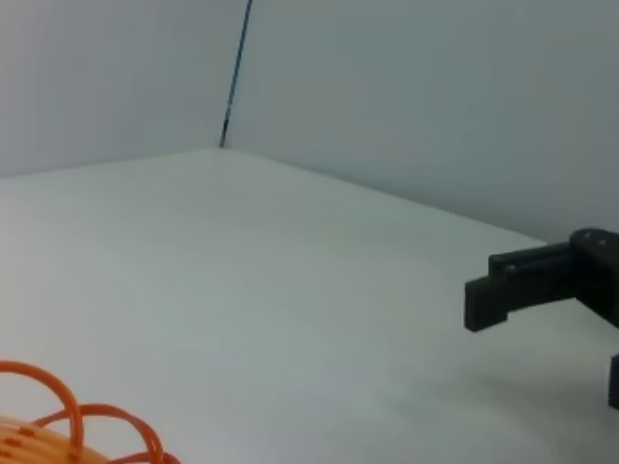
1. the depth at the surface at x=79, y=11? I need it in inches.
27.0 in
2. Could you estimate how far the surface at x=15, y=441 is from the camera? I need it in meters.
0.312 m
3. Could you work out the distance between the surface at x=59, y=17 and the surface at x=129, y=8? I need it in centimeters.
6.9 cm
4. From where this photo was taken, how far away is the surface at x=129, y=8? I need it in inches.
28.7 in
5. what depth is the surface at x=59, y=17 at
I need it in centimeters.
67.1 cm
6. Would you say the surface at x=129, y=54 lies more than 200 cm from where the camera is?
No
